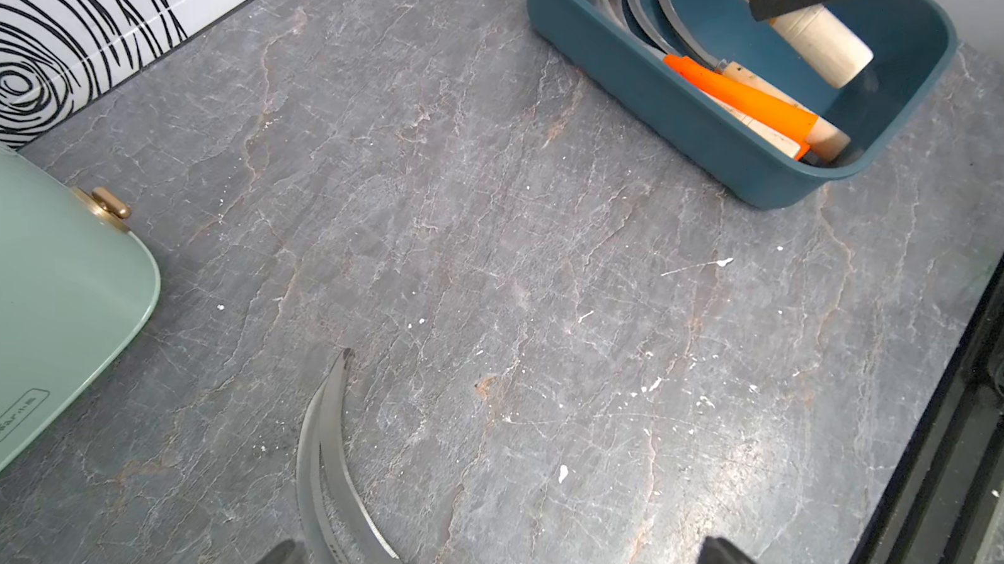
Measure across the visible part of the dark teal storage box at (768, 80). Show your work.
Real size ~ 32.9 cm
Edge pixels: (534, 26), (910, 113)
Size in the image = sqrt((910 - 534)**2 + (113 - 26)**2) = 386 px
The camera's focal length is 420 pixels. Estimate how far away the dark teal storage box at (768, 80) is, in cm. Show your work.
Distance = focal length * real size / size in the image = 420 * 32.9 / 386 = 35.8 cm
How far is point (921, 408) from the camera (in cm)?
34.0
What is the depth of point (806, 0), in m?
0.26
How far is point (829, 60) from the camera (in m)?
0.28
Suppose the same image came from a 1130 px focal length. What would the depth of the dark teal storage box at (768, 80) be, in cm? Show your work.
Distance = focal length * real size / size in the image = 1130 * 32.9 / 386 = 96.3 cm
